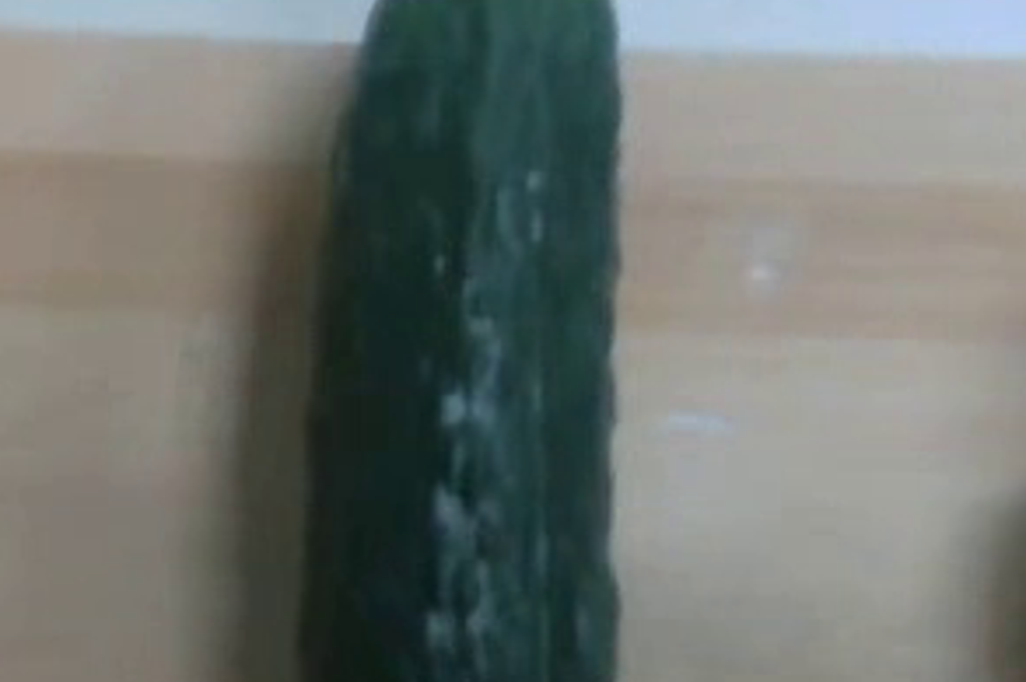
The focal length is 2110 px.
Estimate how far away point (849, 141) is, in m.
0.295
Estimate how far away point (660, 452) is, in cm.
28.4
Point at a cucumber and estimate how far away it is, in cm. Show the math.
Location: (460, 599)
Edge pixels: (302, 597), (614, 595)
Span in pixels = √((614 − 302)² + (597 − 595)²) = 312 px
True span ≈ 3.7 cm
Distance = focal length × true span ÷ span in pixels = 2110 × 3.7 ÷ 312 = 25.0 cm
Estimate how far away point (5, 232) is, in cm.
29.5
